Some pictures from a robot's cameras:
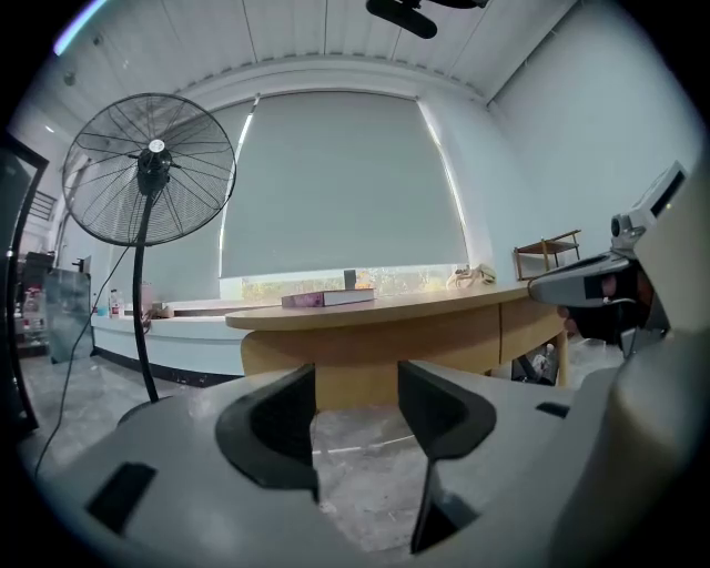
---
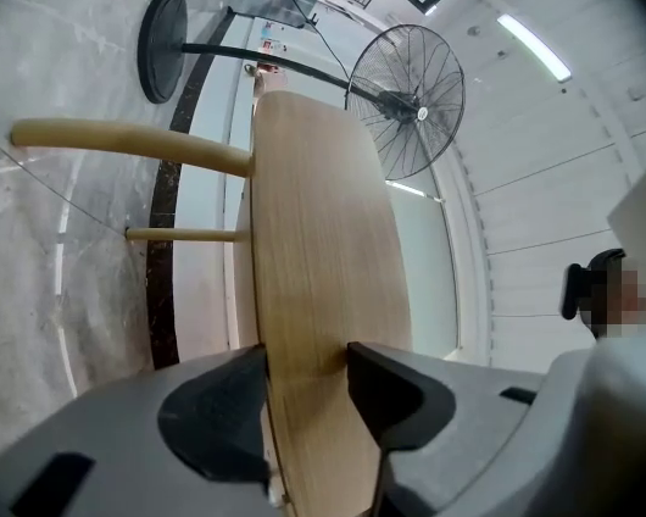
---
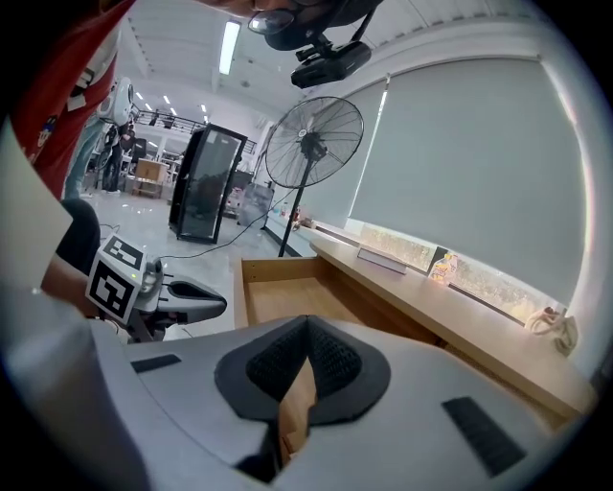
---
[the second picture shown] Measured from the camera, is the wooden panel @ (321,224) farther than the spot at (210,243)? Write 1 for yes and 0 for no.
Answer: 0
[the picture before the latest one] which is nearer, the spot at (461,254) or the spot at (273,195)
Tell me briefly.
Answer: the spot at (273,195)
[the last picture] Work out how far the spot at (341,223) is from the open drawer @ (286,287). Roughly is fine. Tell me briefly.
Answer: Roughly 117 centimetres.
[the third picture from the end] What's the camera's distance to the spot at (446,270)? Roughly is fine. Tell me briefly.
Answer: The spot at (446,270) sits about 124 centimetres away.
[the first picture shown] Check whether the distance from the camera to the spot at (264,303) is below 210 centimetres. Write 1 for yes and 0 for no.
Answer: 1
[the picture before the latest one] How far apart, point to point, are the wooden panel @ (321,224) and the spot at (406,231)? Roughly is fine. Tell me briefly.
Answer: Best guess: 162 centimetres.
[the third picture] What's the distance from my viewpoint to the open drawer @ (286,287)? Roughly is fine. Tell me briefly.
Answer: That's 36 centimetres.
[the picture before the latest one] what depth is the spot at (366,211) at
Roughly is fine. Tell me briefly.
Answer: Roughly 12 centimetres.
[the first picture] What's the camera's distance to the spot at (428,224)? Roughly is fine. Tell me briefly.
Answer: I'd estimate 111 centimetres.
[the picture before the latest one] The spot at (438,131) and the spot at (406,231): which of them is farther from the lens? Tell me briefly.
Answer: It's the spot at (438,131).
